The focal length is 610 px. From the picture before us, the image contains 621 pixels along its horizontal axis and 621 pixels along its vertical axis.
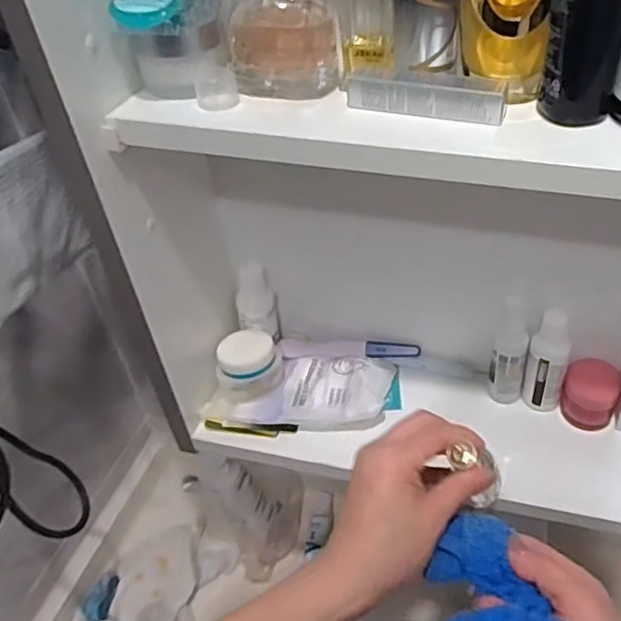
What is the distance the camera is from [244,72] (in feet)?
1.309

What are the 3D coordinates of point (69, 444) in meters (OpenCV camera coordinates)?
(-0.252, 0.141, 0.723)

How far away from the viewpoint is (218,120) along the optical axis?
377 mm

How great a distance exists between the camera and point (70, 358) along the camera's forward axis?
0.708 m

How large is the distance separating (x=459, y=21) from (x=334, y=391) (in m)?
0.332

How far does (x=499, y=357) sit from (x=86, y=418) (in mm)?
475

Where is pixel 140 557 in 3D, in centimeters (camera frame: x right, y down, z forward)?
(-18.5, 27.9, 76.2)

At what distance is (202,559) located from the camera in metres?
0.784

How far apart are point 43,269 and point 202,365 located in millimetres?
148

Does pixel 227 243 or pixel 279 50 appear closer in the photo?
pixel 279 50

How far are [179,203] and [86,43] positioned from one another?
13.7 cm

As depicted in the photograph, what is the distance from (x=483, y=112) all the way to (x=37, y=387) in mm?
536

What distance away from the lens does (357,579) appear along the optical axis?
0.352 m

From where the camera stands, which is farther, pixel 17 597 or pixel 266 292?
pixel 17 597

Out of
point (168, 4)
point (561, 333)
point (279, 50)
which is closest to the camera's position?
point (168, 4)

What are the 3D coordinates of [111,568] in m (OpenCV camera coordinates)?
(-0.225, 0.300, 0.793)

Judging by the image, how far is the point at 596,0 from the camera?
0.284 meters

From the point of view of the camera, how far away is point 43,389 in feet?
2.237

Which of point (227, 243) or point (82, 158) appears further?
point (227, 243)

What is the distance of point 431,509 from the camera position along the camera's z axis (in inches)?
14.37

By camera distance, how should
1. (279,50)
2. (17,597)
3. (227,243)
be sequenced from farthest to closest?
(17,597), (227,243), (279,50)

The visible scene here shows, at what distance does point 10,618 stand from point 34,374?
0.251 m

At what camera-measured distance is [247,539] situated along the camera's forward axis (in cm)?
73.7
